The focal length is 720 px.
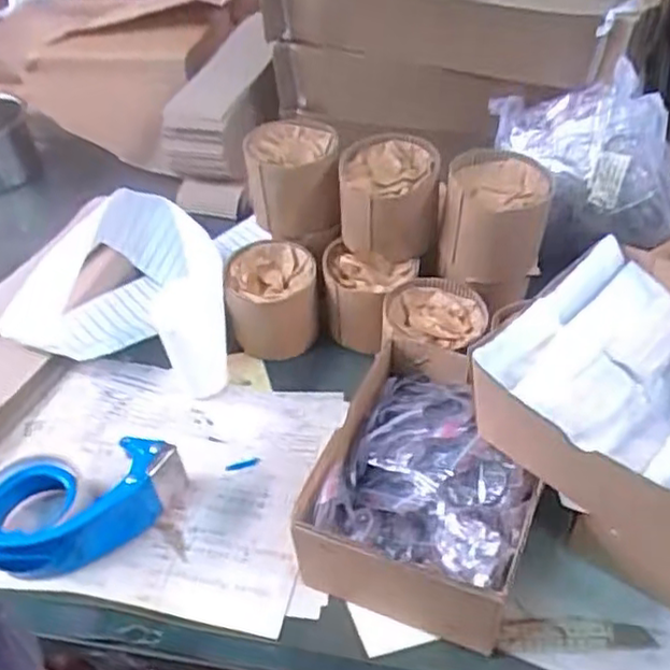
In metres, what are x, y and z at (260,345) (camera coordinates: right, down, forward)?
(-0.074, 0.011, 0.715)

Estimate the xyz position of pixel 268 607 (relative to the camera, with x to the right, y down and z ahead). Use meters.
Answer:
(-0.050, 0.206, 0.539)

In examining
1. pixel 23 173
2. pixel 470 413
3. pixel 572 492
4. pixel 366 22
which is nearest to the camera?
pixel 572 492

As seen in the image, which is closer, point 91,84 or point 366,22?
point 366,22

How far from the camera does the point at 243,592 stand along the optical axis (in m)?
0.547

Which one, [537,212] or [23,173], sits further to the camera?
[23,173]

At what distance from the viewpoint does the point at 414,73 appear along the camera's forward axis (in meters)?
0.777

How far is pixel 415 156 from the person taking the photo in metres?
0.667

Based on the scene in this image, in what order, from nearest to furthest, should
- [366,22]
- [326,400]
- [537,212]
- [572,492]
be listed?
1. [572,492]
2. [537,212]
3. [326,400]
4. [366,22]

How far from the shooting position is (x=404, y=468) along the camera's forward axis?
53.1 cm

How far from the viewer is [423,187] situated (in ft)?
2.072

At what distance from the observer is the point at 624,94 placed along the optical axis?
67.4cm

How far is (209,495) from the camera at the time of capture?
2.015 feet

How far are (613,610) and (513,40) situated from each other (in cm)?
51.5

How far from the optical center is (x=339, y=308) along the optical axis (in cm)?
69.9

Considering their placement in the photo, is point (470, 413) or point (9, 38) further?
point (9, 38)

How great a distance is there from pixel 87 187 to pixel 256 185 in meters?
0.339

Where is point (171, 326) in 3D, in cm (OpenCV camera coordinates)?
(-17.4, -0.9, 76.2)

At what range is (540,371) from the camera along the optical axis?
1.596 ft

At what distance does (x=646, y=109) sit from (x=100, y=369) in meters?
0.565

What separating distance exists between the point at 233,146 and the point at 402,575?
63.2cm

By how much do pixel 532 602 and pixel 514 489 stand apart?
92 mm

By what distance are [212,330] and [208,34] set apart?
523 millimetres
